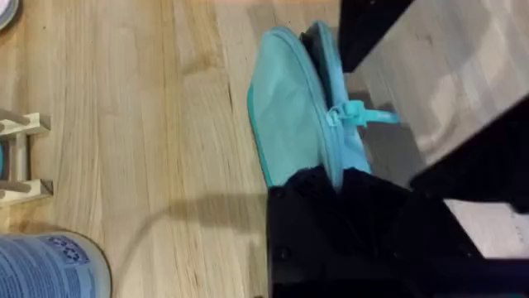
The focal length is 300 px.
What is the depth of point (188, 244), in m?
0.27
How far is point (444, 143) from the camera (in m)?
0.28
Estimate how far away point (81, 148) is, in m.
0.30
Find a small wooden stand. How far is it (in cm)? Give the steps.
Pixel: (21, 190)
Endpoints: (26, 115), (26, 201)
Apparent span = 201 − 115 = 86 px
Actual span ≈ 8.3 cm
Distance from the camera = focal length × actual span / apparent span = 300 × 8.3 / 86 = 29.0 cm
